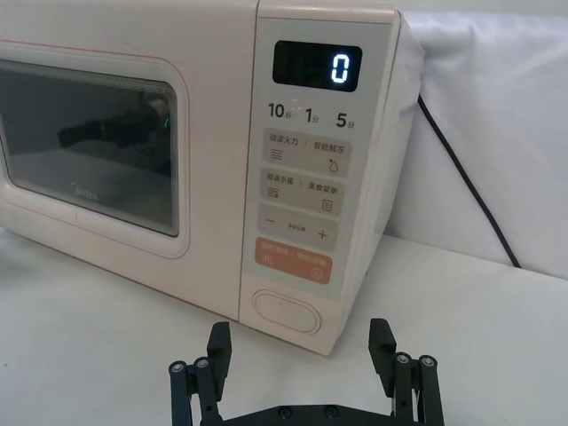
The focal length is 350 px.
**Question:** Figure out the length of the orange key seen at column 293, row 259.
**Answer:** Around 5.8 cm.

**Question:** Estimate the distance between the camera and the orange key seen at column 293, row 259.
**Answer:** Around 25.0 cm.

